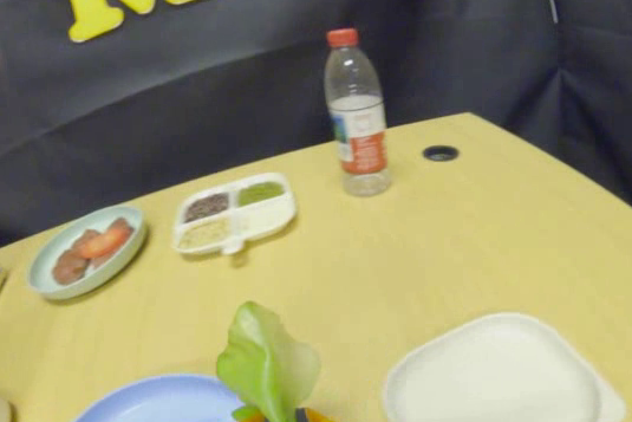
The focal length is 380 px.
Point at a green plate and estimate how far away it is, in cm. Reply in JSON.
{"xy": [88, 253], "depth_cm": 47.2}
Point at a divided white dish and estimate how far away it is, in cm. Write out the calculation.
Location: (234, 213)
Edge pixels: (175, 237), (294, 197)
Span in the image = sqrt((294 - 175)^2 + (237 - 197)^2) = 126 px
Physical span: about 16.3 cm
Distance from the camera = focal length * physical span / span in the image = 380 * 16.3 / 126 = 49.2 cm
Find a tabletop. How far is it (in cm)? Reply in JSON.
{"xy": [482, 251], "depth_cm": 34.8}
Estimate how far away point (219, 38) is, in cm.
60.5
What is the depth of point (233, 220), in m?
0.47
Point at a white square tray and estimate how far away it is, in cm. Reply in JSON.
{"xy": [494, 402], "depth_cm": 21.0}
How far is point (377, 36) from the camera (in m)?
0.66
